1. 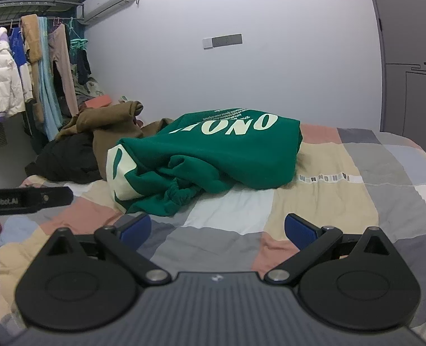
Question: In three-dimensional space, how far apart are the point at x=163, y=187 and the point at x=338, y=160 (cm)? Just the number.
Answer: 47.0

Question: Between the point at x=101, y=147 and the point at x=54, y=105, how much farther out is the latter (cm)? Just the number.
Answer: 66.1

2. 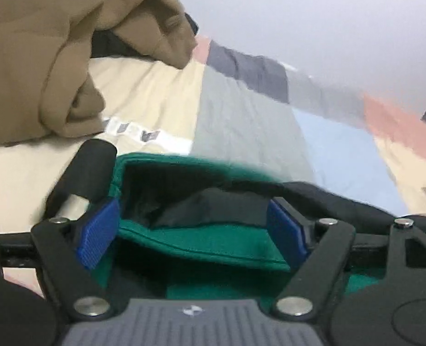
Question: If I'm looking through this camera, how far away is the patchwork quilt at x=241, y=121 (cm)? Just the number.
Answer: 47.7

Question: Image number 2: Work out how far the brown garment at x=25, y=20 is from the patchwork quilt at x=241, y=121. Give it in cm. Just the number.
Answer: 31.0

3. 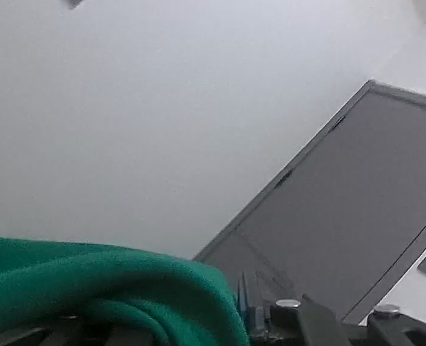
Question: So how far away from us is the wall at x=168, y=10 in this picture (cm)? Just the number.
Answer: 180.2

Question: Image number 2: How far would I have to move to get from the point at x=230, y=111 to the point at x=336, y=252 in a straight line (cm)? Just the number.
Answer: 41.3

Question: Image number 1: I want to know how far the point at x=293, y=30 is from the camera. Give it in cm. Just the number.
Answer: 131.0

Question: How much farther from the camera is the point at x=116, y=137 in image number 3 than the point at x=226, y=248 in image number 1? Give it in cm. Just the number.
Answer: 155.9

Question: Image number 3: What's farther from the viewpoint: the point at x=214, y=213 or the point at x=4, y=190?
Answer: point at x=214, y=213

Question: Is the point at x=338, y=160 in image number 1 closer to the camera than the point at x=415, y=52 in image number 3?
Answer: Yes

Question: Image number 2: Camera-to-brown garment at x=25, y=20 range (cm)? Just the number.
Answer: 29.6

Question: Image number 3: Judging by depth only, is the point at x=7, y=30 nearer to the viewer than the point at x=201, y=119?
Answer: Yes

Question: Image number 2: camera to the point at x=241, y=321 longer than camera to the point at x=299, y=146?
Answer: No

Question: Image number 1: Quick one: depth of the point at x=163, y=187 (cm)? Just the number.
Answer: 45.5

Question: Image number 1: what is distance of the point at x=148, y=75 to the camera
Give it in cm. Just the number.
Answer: 179.4

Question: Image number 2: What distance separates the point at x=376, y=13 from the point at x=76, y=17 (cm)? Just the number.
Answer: 155.8

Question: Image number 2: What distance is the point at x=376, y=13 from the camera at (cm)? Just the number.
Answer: 141.7

